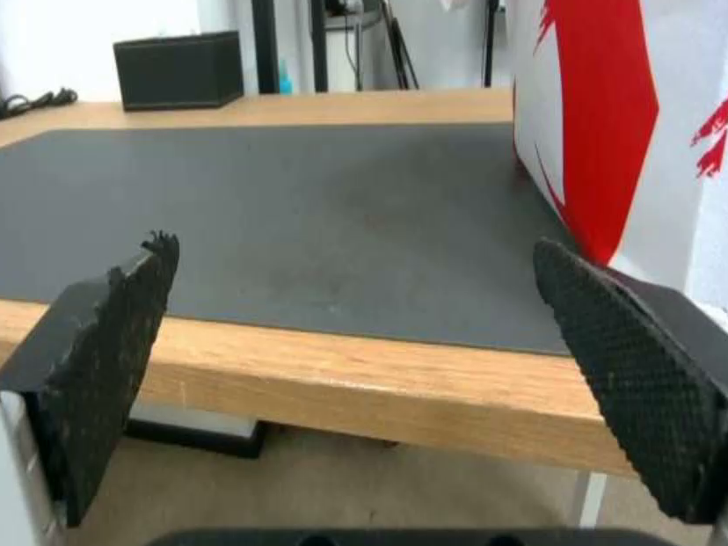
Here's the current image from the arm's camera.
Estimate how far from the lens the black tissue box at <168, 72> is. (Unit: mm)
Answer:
781
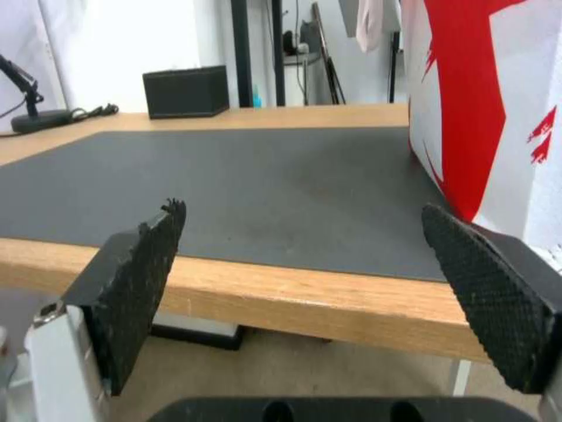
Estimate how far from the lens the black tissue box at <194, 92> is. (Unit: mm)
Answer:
773
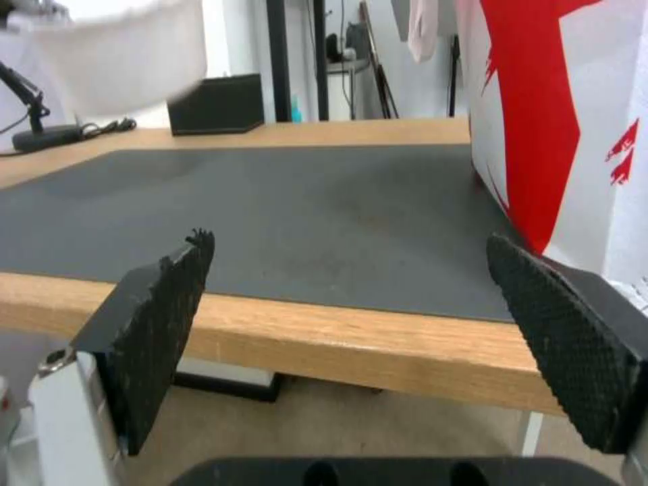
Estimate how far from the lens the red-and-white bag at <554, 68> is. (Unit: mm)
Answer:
188
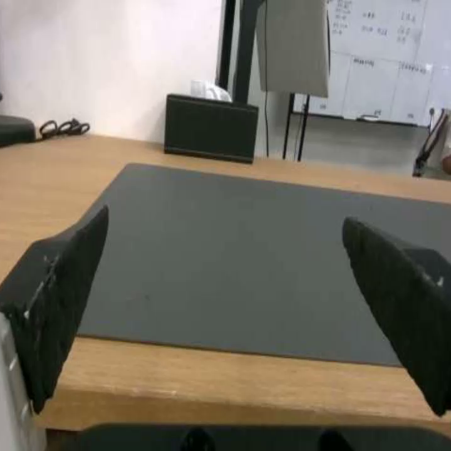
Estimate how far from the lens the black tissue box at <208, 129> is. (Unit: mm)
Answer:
677
